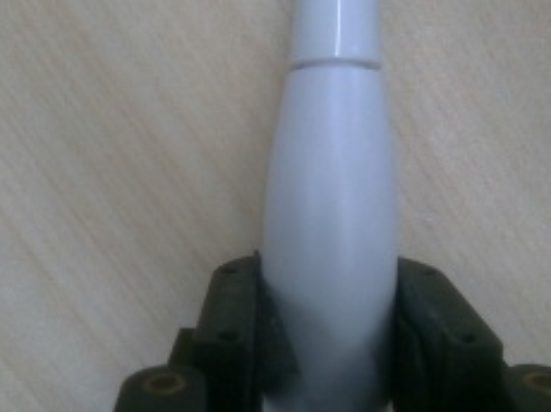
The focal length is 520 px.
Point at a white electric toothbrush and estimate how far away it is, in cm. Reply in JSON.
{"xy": [331, 228], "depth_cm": 8.1}
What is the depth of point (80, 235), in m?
0.111
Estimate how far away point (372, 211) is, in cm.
8.2
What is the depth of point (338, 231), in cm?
8.1
